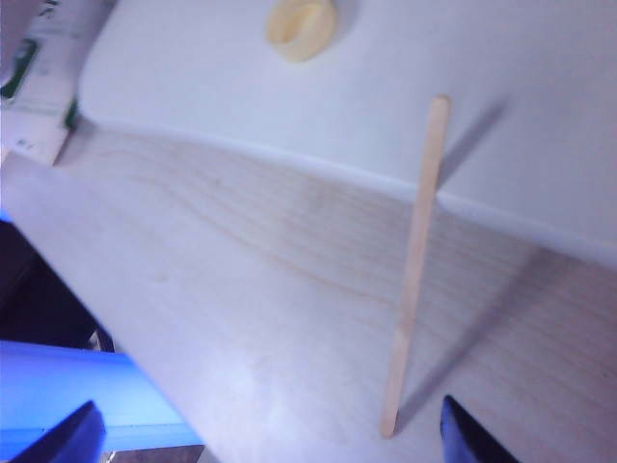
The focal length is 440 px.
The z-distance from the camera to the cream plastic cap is 8.1 in.
